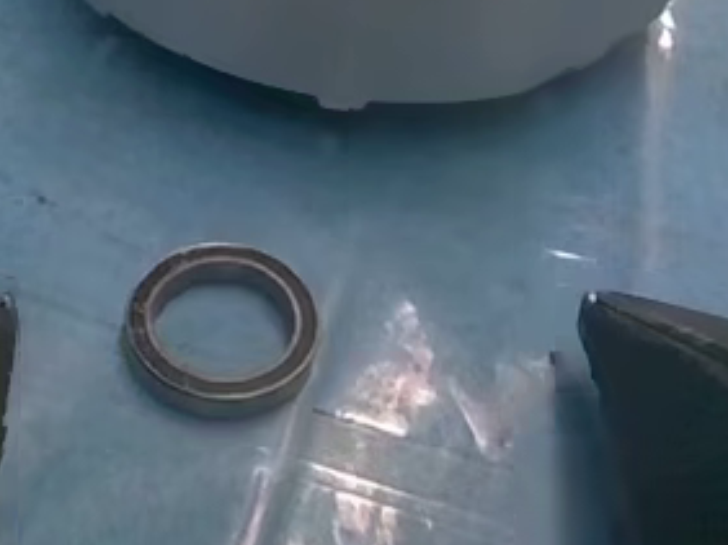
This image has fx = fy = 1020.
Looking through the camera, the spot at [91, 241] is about 4 in away.
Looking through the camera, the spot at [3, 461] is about 4 in away.
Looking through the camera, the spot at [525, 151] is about 5 in away.
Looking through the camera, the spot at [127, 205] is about 5 in away.
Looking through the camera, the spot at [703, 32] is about 6 in away.
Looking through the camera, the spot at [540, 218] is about 5 in away.
